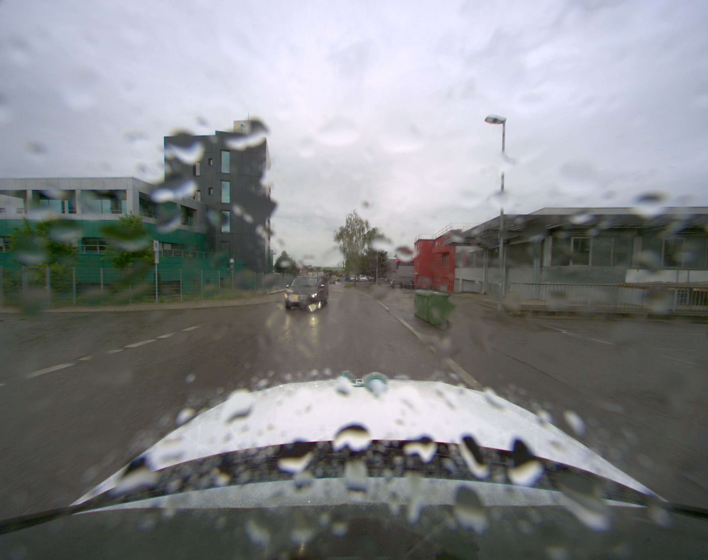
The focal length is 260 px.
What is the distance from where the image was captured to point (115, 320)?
35.1ft

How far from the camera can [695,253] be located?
1672 cm

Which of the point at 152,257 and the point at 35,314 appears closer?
the point at 35,314

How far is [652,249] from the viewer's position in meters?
17.0

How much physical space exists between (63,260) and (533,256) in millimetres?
32285

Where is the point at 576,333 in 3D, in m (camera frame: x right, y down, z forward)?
(6.09, 1.52, 7.41)

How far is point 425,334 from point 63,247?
79.0 ft

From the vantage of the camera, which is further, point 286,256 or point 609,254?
point 286,256

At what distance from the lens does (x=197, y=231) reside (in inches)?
1400

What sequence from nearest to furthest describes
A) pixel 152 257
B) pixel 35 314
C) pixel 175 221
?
pixel 35 314 → pixel 152 257 → pixel 175 221

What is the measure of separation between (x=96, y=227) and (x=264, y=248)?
55.8ft

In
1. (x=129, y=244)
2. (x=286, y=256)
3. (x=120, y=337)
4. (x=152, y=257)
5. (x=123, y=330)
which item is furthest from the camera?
(x=286, y=256)

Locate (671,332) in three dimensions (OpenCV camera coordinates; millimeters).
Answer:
(9021, 1550, 7639)

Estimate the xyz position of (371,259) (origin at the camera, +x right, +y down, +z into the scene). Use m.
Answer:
(2.46, -3.65, 50.56)

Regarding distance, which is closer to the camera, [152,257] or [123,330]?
[123,330]

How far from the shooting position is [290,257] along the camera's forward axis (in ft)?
253

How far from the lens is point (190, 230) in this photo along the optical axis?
34281 mm

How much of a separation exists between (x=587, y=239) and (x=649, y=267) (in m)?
4.89

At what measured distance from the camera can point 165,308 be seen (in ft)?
47.5

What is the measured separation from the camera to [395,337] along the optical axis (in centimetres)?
709

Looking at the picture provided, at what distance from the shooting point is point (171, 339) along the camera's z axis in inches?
279

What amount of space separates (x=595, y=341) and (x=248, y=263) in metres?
37.5

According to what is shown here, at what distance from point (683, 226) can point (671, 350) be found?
56.0ft
